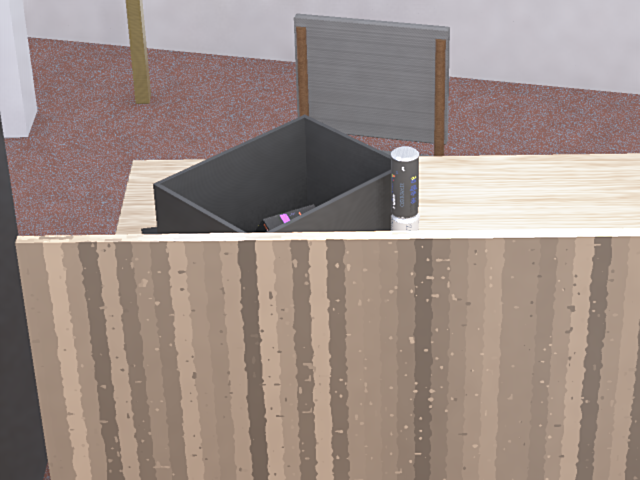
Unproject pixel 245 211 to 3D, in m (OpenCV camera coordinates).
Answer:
(-0.153, -0.059, 3.316)

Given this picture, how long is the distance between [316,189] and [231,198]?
21.5 centimetres

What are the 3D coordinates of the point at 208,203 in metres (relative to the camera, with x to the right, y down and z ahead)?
(-0.224, -0.073, 3.231)

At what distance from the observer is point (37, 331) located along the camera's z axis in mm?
2563

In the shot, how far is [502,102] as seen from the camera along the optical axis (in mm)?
5686

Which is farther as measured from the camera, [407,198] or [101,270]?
[407,198]

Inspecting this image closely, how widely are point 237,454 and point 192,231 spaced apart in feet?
1.797

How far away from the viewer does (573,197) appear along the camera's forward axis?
3.459 meters

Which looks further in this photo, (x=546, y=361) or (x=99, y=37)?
(x=99, y=37)

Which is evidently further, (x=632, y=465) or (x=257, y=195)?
(x=257, y=195)

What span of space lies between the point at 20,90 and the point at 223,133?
2.303 feet

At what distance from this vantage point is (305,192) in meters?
3.424

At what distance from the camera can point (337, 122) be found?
4440 mm

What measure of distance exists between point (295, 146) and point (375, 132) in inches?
43.39

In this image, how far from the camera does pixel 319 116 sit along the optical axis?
4.445 m

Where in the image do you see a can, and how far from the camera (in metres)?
[404,182], 3.030 metres

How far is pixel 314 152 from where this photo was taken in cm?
335.4

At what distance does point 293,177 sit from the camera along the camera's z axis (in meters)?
3.379
